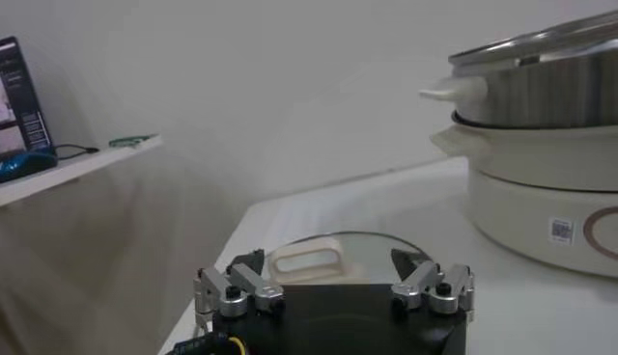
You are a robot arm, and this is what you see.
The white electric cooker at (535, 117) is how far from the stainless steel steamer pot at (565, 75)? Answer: Close to 39 mm.
